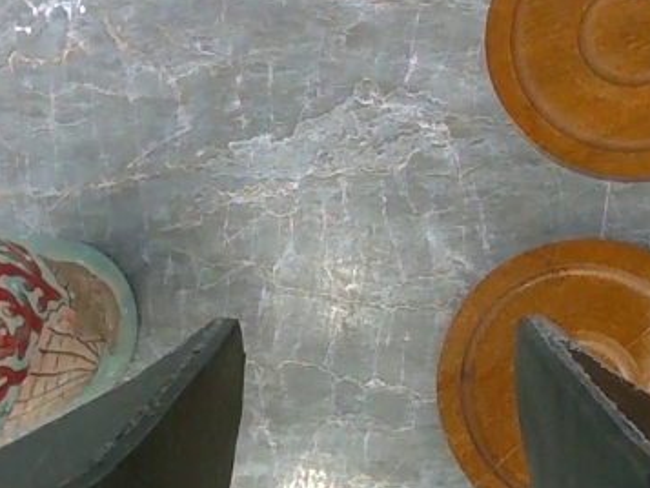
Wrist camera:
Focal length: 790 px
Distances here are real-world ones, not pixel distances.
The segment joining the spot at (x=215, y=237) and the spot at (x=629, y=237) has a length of 17.0 cm.
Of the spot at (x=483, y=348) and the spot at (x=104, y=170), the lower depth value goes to the spot at (x=483, y=348).
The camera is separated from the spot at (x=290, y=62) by 33.8 cm.
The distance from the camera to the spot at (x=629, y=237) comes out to 28.3 cm.
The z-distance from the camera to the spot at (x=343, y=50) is 33.0 cm.
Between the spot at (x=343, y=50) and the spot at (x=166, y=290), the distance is 12.9 cm.
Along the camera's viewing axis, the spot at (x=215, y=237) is 34.4 cm out.
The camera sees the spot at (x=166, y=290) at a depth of 35.1 cm.
